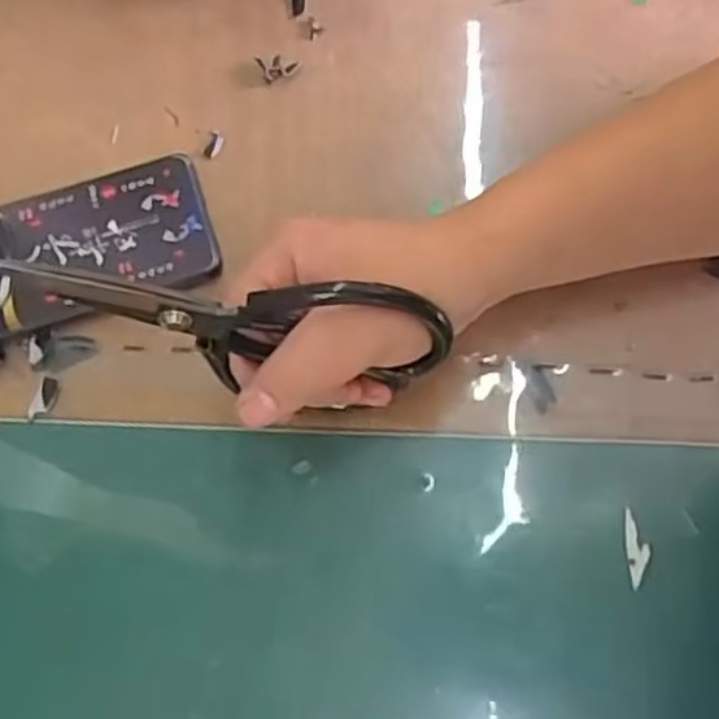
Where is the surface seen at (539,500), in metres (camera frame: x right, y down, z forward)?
(0.081, 0.063, 0.392)

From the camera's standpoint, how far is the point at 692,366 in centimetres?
41.3

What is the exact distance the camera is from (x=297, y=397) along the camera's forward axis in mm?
336

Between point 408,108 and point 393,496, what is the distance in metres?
0.217

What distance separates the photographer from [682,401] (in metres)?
0.403

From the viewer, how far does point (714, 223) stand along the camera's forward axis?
1.265ft

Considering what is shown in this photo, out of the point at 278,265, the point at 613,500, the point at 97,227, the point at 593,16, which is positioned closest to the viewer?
the point at 278,265

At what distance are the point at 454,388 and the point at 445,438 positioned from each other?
26mm

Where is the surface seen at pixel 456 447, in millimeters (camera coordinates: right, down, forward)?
(45, 41, 404)

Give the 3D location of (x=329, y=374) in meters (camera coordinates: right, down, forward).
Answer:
(-0.012, 0.005, 0.337)

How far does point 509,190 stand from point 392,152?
106 mm

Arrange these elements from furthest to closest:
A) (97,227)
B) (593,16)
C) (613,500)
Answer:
(593,16)
(97,227)
(613,500)

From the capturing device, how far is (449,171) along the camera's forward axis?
46.2 cm

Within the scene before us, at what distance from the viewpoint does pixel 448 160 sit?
464mm

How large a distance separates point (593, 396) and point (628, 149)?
0.116 meters

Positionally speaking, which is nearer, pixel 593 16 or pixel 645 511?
pixel 645 511

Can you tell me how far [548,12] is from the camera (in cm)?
48.7

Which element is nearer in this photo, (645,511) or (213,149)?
(645,511)

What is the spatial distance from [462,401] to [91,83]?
282mm

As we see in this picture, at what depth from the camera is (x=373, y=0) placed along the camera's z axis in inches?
19.32

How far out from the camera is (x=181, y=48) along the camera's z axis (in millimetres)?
492

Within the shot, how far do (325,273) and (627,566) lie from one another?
18.3 cm

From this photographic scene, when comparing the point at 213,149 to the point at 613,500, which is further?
the point at 213,149
